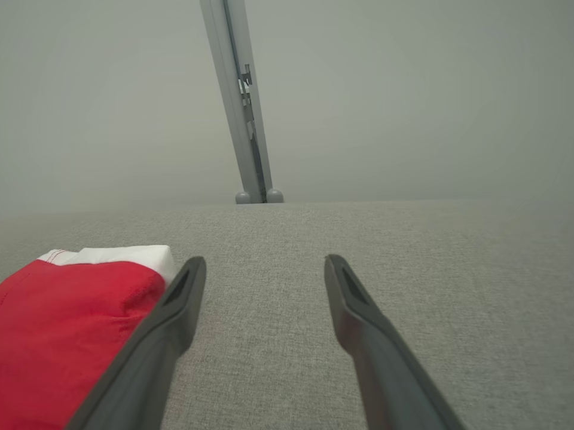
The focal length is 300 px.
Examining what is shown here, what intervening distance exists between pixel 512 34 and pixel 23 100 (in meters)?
1.00

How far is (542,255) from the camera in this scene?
268mm

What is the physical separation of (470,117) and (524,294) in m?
0.42

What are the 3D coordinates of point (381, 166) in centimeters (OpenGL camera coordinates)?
(19.2, 9.9, -63.5)

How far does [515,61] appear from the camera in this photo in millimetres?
498

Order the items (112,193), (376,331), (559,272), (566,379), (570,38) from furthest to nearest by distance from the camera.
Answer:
(112,193) > (570,38) > (559,272) > (566,379) > (376,331)

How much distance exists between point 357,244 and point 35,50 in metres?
0.78

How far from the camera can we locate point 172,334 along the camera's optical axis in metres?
0.07

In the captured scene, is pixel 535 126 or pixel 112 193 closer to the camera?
pixel 535 126

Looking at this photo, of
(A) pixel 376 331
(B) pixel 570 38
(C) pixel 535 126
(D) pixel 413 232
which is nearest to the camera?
(A) pixel 376 331

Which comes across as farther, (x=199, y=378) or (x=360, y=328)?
(x=199, y=378)

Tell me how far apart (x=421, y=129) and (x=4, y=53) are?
90.3 cm

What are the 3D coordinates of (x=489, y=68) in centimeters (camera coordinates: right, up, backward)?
(32.4, 23.5, -51.0)

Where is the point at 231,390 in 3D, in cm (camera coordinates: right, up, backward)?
(-3.6, -11.4, -17.9)

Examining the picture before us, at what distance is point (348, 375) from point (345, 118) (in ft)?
1.67

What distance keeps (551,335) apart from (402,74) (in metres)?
0.47

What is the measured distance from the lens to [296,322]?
22.0 centimetres

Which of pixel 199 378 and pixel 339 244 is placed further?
pixel 339 244

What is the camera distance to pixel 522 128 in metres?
0.55

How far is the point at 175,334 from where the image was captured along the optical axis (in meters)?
0.07

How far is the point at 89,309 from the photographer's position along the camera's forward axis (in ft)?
0.58

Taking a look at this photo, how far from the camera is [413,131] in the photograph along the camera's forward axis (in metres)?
0.58

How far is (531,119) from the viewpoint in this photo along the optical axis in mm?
536
